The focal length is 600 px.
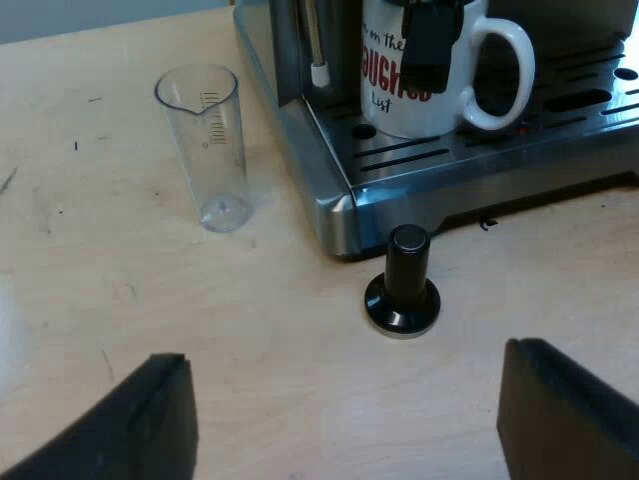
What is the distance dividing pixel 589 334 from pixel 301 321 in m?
0.184

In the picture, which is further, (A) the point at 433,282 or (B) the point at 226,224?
(B) the point at 226,224

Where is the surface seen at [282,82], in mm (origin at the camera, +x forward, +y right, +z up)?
(460, -34, 131)

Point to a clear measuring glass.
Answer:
(204,145)

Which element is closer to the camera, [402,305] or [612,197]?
[402,305]

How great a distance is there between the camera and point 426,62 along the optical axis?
247 mm

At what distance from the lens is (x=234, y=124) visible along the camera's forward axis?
392 mm

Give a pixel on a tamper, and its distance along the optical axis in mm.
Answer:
(401, 286), 366 mm

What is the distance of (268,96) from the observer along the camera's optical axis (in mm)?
498

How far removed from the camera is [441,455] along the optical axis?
0.335m

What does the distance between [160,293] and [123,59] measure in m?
0.312

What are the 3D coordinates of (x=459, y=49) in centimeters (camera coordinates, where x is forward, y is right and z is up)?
(38.4, 8.3, 13.0)

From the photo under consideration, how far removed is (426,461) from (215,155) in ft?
0.746

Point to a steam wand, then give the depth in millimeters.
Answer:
(318, 51), 419 millimeters

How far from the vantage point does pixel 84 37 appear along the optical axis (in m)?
0.644

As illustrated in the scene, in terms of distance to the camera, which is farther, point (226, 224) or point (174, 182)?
point (174, 182)

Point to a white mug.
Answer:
[400, 94]

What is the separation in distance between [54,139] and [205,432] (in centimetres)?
31.9

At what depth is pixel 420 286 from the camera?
37.0cm

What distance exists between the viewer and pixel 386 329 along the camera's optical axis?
0.384 m

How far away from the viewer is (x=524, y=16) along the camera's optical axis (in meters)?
0.481
